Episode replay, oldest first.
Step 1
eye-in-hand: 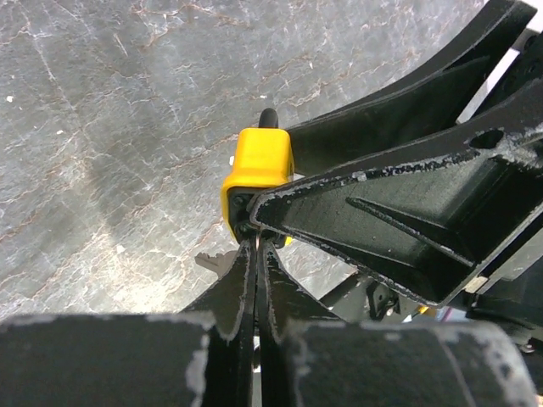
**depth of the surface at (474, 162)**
4.7 inches

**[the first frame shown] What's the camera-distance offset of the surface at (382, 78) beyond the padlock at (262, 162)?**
8.9 inches

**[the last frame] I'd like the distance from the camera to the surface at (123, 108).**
8.3 inches

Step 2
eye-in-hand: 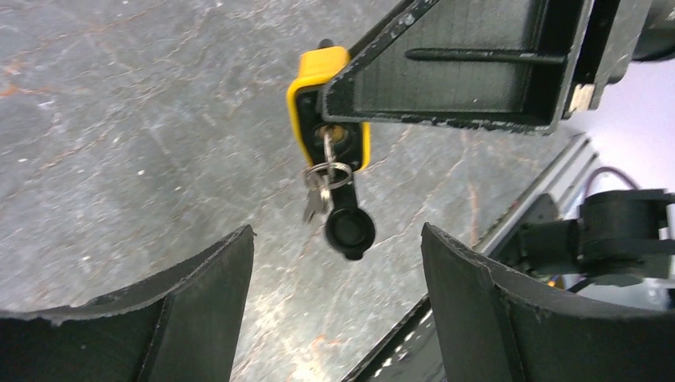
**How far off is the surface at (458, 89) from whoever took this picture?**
4.8 inches

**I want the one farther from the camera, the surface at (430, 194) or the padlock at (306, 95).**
the surface at (430, 194)

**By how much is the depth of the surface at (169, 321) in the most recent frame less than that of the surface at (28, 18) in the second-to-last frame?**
4.0 inches

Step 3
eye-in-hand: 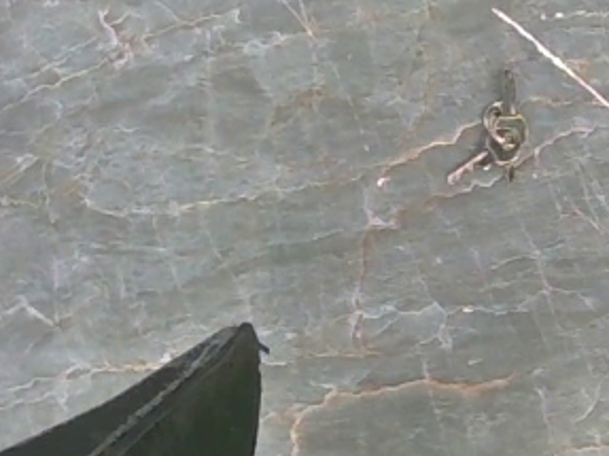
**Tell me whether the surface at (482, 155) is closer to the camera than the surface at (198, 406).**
no

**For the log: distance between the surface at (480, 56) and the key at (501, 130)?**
1.3 inches

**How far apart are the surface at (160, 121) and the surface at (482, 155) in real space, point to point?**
4.8 inches

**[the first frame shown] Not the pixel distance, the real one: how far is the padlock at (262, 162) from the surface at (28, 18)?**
5.6 inches

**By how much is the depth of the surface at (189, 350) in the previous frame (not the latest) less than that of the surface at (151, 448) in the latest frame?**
0.8 inches

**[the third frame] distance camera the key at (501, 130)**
14.0 inches

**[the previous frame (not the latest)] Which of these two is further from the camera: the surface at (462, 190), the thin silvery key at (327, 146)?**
the surface at (462, 190)

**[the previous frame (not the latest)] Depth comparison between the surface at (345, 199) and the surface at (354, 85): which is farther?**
the surface at (345, 199)

